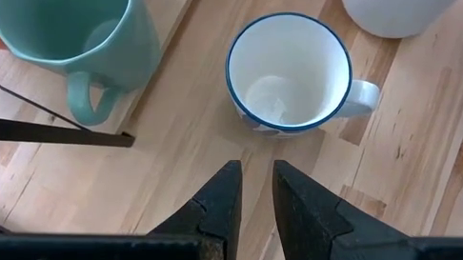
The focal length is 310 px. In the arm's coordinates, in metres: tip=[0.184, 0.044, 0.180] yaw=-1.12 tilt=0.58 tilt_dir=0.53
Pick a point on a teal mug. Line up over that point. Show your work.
Teal mug: at (68, 17)
Where the gripper would land: (254, 186)
Error right in the picture ~ -0.144 m
Error up in the picture ~ 0.129 m
Picture right, in the arm's axes = (cos(yaw), sin(yaw)) = (cos(-1.12), sin(-1.12)) = (0.436, -0.900)
Picture up, in the arm's axes = (-sin(yaw), cos(yaw)) = (0.900, 0.436)
Move = error right * picture right + error up * picture up = -0.144 * (0.436, -0.900) + 0.129 * (0.900, 0.436) = (0.053, 0.186) m
Goal = tip + move = (0.184, 0.044) + (0.053, 0.186) = (0.237, 0.230) m
Distance to move = sqrt(0.053**2 + 0.186**2) = 0.193 m
Lined up before the move (within 0.02 m)? 0.193 >= 0.02, so no
